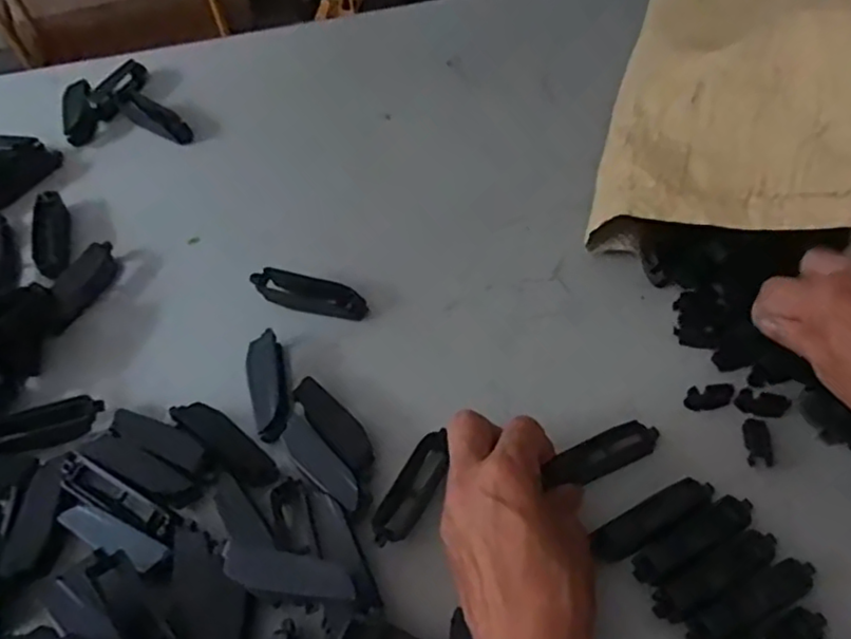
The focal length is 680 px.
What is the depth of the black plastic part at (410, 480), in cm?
37.3
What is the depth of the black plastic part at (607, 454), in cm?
38.3
